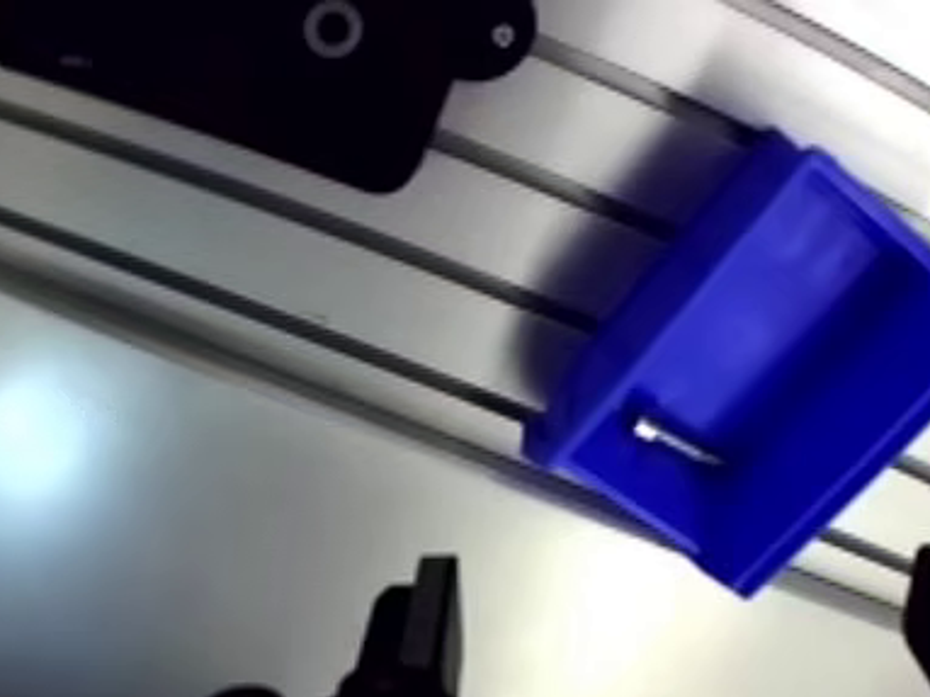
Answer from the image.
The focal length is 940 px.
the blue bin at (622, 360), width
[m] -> 0.118m.
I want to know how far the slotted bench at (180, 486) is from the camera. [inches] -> 17.0in.
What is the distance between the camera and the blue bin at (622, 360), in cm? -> 32.8cm.
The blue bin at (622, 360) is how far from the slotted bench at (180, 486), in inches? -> 9.1in.
